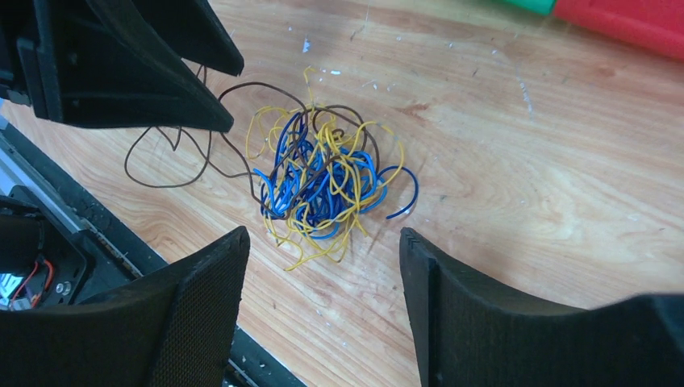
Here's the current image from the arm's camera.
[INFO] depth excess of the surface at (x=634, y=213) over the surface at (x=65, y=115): 2.8 centimeters.
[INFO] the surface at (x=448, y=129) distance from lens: 23.0 centimeters.
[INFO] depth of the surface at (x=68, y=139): 42.3 centimeters.
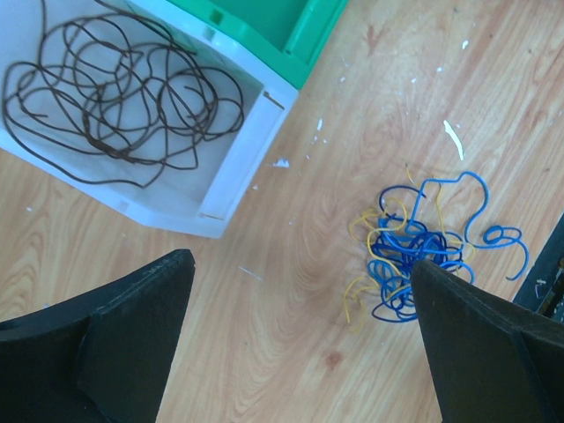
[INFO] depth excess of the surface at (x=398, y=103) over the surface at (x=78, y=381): 21.3 centimeters.
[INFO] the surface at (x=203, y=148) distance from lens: 29.7 centimeters.
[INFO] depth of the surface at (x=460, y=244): 30.5 centimeters.
